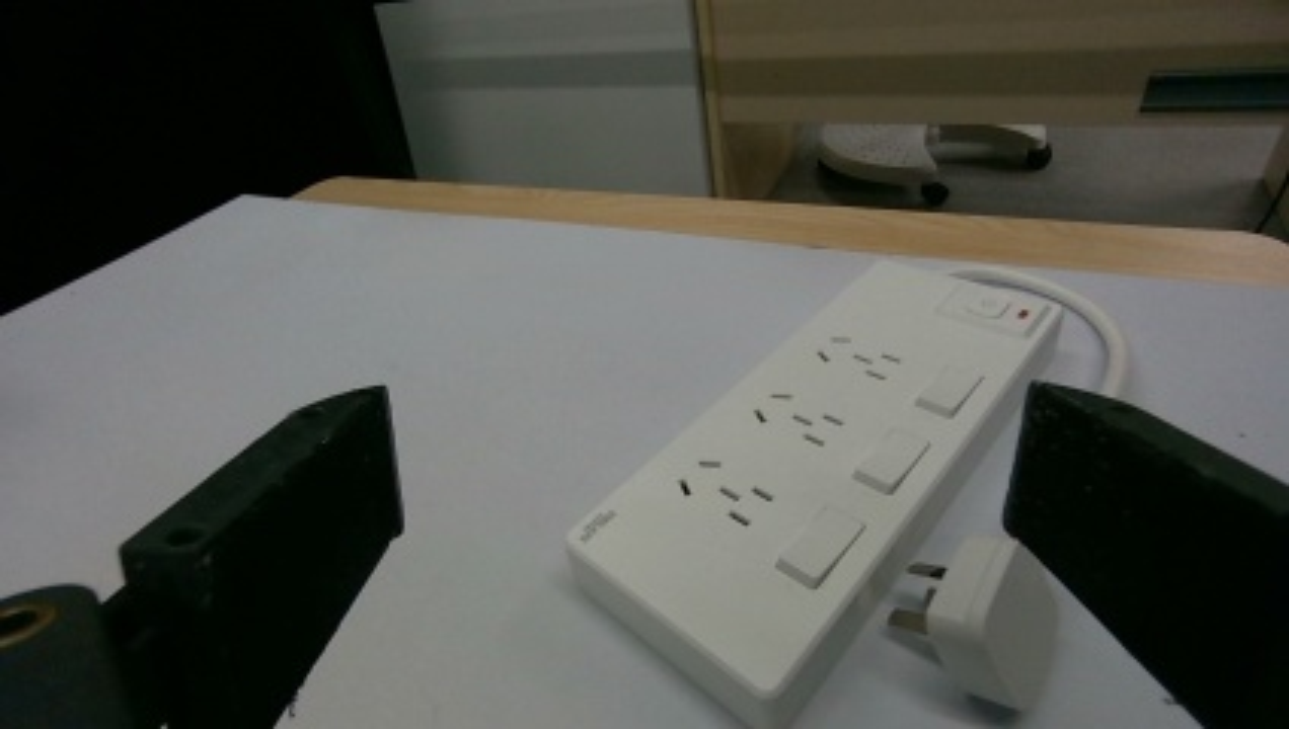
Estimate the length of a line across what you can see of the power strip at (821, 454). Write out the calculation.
Physical size ≈ 8.6 cm
Edge pixels: (735, 389), (924, 531)
Size in pixels = √((924 − 735)² + (531 − 389)²) = 236 px
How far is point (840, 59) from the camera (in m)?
1.27
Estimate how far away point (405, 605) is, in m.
0.24
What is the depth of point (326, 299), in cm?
44.0
